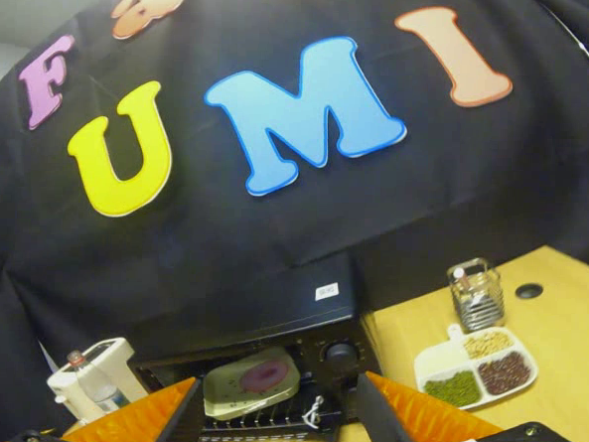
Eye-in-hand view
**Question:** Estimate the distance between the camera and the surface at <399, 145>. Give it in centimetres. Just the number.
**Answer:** 55.6

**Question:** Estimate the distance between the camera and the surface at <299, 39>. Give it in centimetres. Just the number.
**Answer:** 54.9

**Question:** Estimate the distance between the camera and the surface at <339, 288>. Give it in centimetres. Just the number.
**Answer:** 39.0

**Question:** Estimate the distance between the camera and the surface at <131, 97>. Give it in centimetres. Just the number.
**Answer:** 62.7

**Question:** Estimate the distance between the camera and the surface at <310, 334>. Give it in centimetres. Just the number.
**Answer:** 31.8

